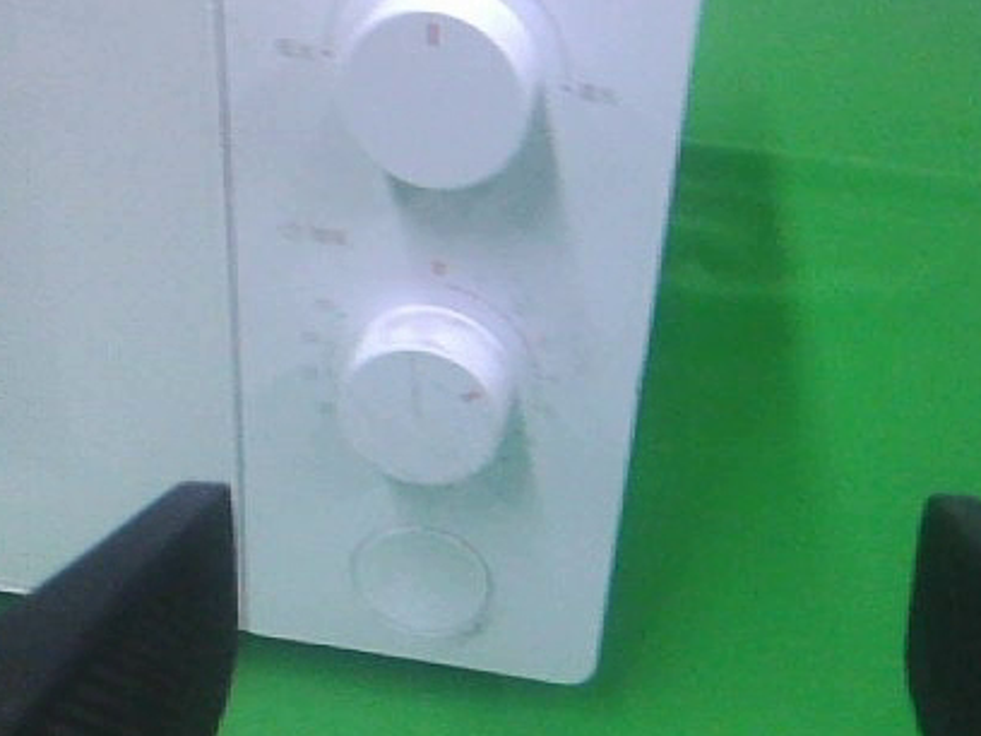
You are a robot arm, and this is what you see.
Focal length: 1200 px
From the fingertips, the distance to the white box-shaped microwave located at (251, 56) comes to 0.16 metres.
